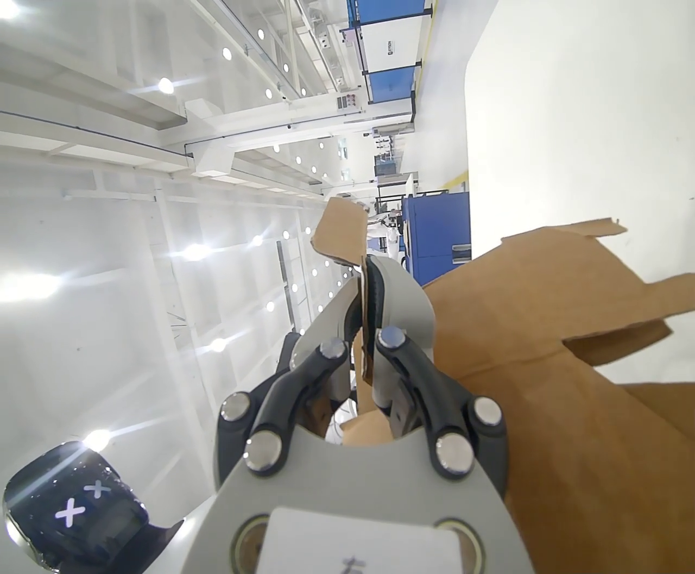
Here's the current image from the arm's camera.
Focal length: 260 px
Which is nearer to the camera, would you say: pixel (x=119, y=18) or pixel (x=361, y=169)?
Pixel (x=119, y=18)
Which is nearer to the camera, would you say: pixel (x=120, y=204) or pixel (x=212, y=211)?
Pixel (x=120, y=204)
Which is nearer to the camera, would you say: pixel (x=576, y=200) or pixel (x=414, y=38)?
Pixel (x=576, y=200)
